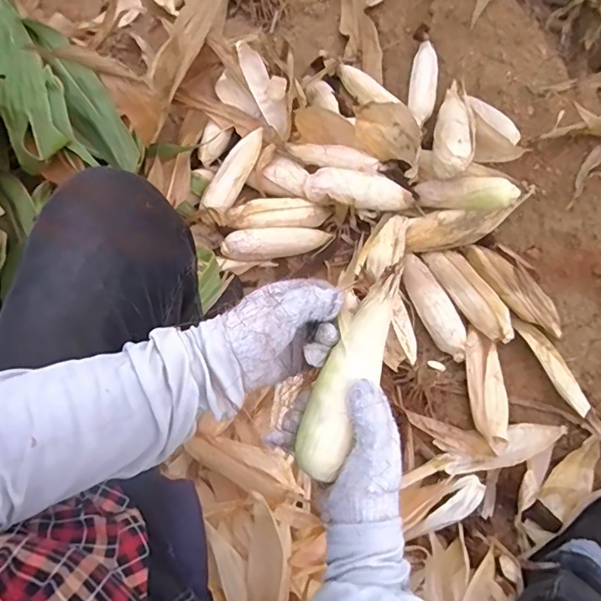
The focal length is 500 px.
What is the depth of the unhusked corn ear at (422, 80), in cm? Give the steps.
Edges: (428, 39), (418, 125)
True size: about 17.6 cm
Apparent size = sqrt((428 - 418)^2 + (125 - 39)^2) = 87 px
Depth = focal length * true size / apparent size = 500 * 17.6 / 87 = 101.1 cm
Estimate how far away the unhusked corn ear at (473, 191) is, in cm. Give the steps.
Edges: (415, 192), (521, 192)
True size: about 19.0 cm
Apparent size = 521 - 415 = 106 px
Depth = focal length * true size / apparent size = 500 * 19.0 / 106 = 89.6 cm
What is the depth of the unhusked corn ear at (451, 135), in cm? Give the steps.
Edges: (456, 80), (447, 179)
True size: about 18.6 cm
Apparent size = sqrt((456 - 447)^2 + (179 - 80)^2) = 99 px
Depth = focal length * true size / apparent size = 500 * 18.6 / 99 = 93.9 cm
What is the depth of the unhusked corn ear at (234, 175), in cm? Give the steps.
Edges: (261, 127), (211, 209)
True size: about 18.1 cm
Apparent size = sqrt((261 - 211)^2 + (209 - 127)^2) = 96 px
Depth = focal length * true size / apparent size = 500 * 18.1 / 96 = 94.3 cm
